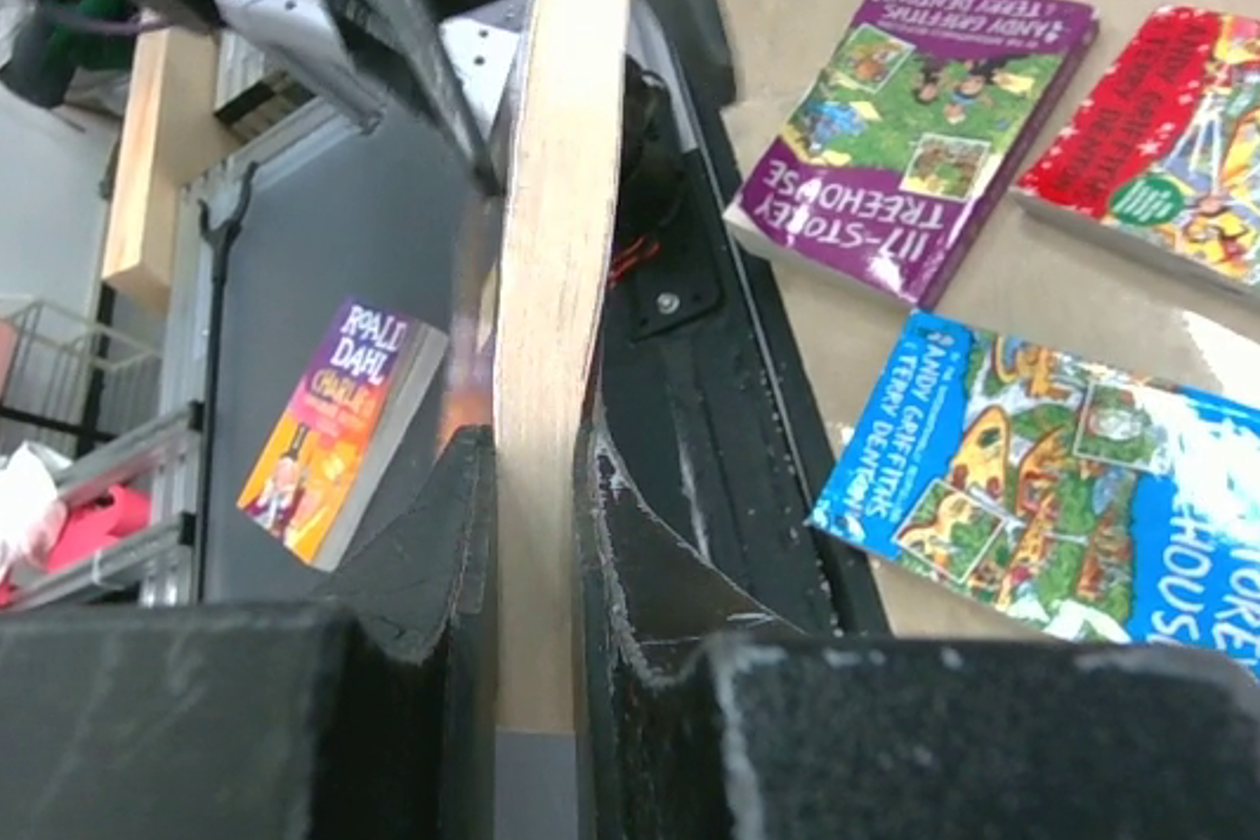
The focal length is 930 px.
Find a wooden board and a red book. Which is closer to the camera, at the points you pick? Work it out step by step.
Wooden board: pixel (562, 178), depth ≈ 14.3 cm
Red book: pixel (1166, 166), depth ≈ 45.0 cm
Compare the depths: 14.3 < 45.0
Closer: wooden board
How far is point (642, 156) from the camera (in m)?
0.58
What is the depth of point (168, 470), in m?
0.81
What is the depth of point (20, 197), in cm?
232.4
